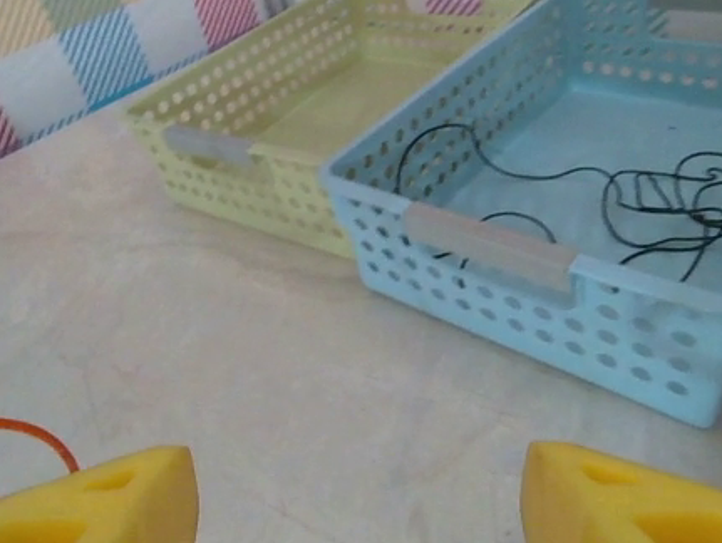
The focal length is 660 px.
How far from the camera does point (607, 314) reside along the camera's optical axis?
0.878 feet

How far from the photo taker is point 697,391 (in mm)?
265

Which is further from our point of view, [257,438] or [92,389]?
[92,389]

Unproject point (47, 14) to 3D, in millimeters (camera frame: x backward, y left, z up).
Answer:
(-683, 338, 277)

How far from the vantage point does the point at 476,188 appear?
442mm

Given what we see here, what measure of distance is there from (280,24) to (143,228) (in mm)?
215

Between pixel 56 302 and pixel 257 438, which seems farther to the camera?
pixel 56 302

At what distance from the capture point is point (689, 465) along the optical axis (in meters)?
0.272

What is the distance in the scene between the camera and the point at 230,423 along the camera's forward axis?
0.333 metres

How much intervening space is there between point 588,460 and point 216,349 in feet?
1.024

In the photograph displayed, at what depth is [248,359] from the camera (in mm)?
366

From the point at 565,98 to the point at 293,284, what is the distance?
0.269 meters

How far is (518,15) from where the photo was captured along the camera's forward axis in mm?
453

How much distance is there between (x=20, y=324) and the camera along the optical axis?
428 mm

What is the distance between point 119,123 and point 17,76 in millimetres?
140

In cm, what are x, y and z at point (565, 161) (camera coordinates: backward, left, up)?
(-44.8, -13.9, 7.5)

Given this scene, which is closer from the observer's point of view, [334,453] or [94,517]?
[94,517]
